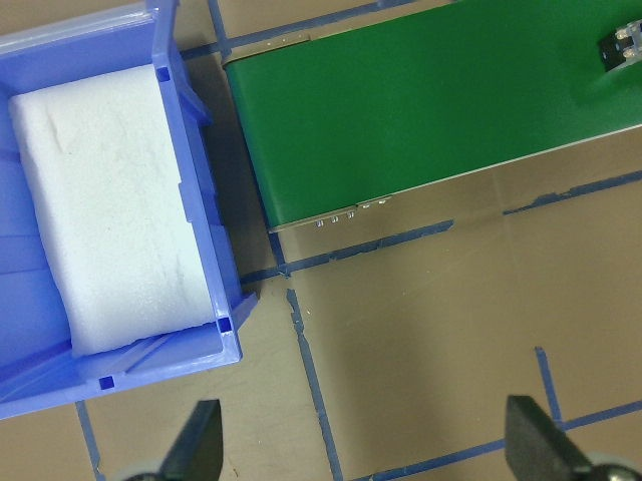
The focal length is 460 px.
Question: How far ahead along the tool axis is the blue bin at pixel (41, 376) from the TCP?
a) 109 millimetres
b) 233 millimetres
Answer: b) 233 millimetres

Question: Before grasping the blue bin, should you move the gripper right?
a) No
b) Yes
Answer: a) No

